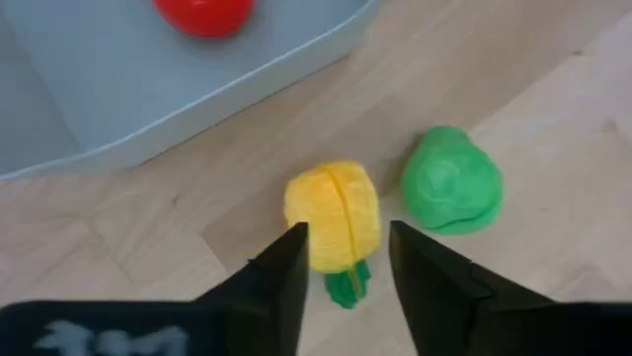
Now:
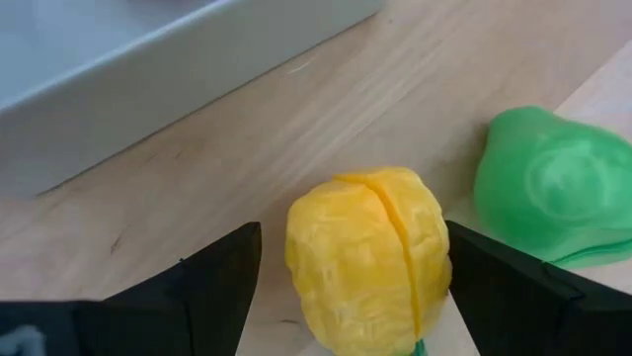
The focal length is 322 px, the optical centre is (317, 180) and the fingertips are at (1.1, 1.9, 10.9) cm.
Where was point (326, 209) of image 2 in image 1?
[305, 185]
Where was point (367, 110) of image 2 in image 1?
[338, 121]
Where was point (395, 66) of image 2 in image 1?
[359, 92]
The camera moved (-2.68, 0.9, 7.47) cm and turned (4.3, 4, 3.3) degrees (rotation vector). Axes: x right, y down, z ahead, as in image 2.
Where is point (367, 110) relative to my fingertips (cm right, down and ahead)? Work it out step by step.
Same point in image 1: (338, 121)
Lens distortion: small
With the camera's turn undone = (338, 121) rotated by (-4.3, -4, -3.3) degrees = (313, 145)
Shift in x = 313 - 367 = -54 px
Pixels from centre = 313 - 317 = -4 px
Depth = (focal length * move right - pixels from centre * move ahead) / shift = (322 * (-2.68) - (-4) * 7.47) / (-54) = (-862.96 - (-29.88)) / (-54) = -833.08 / (-54) = 15.4 cm
Right of the camera = (x - centre x) * depth / focal length = (367 - 317) * 15.4 / 322 = 2.4 cm
Down from the camera = (y - centre y) * depth / focal length = (110 - 180) * 15.4 / 322 = -3.3 cm
From the fingertips = (right, down, depth) - fingertips = (2.4, -3.3, 15.4) - (1.1, 1.9, 10.9) = (1.3, -5.2, 4.5) cm
Is that point where the fingertips would close? no
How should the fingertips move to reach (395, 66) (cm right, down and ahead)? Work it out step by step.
Same point in image 1: (359, 92)
Lens distortion: small
With the camera's turn undone = (359, 92) rotated by (-4.3, -4, -3.3) degrees = (331, 116)
Shift in x = 331 - 395 = -64 px
Pixels from centre = 331 - 317 = 14 px
Depth = (focal length * move right - pixels from centre * move ahead) / shift = (322 * (-2.68) - 14 * 7.47) / (-64) = (-862.96 - 104.58) / (-64) = -967.54 / (-64) = 15.1 cm
Right of the camera = (x - centre x) * depth / focal length = (395 - 317) * 15.1 / 322 = 3.7 cm
Down from the camera = (y - centre y) * depth / focal length = (66 - 180) * 15.1 / 322 = -5.3 cm
From the fingertips = (right, down, depth) - fingertips = (3.7, -5.3, 15.1) - (1.1, 1.9, 10.9) = (2.6, -7.2, 4.2) cm
Is that point where the fingertips would close? no
